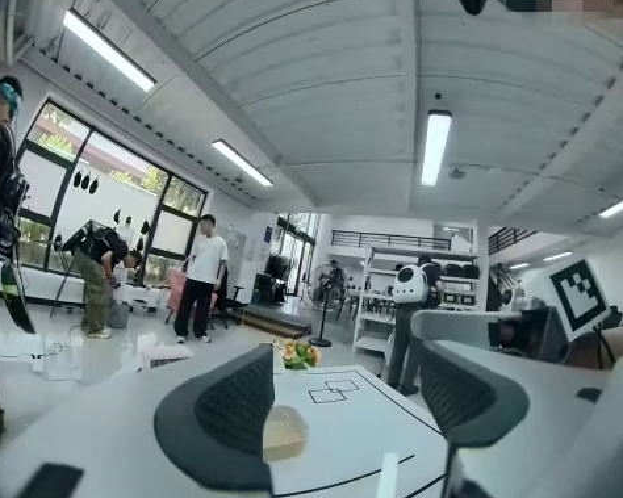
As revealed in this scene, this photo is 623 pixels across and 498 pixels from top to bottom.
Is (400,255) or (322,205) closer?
(400,255)

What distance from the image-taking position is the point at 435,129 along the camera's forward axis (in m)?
1.340

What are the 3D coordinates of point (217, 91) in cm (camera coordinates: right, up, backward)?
(-106.5, 165.0, -175.4)

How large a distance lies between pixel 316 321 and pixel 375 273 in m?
1.587

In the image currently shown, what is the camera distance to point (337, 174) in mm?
3111

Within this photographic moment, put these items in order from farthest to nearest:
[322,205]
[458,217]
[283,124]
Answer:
1. [322,205]
2. [458,217]
3. [283,124]

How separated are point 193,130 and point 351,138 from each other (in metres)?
2.277

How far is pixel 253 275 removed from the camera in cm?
485.1

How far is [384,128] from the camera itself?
189.6 centimetres

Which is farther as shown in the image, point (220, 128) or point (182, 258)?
point (182, 258)

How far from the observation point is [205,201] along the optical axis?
401.5 cm

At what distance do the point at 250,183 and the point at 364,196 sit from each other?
7.781ft

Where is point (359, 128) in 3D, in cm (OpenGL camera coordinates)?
(49.9, 138.6, -200.7)

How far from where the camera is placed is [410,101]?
135.0cm

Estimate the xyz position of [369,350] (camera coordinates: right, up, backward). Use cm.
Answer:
(95.0, -174.8, -305.3)

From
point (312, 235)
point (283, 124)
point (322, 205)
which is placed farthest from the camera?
point (312, 235)

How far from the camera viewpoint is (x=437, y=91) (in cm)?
125.4

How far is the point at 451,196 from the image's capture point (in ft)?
9.199

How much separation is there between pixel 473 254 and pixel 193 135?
490.6 centimetres

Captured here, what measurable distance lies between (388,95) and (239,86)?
4.909 feet

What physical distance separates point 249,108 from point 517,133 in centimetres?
297.8

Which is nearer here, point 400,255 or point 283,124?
point 283,124

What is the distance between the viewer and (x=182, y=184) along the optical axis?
3.508m
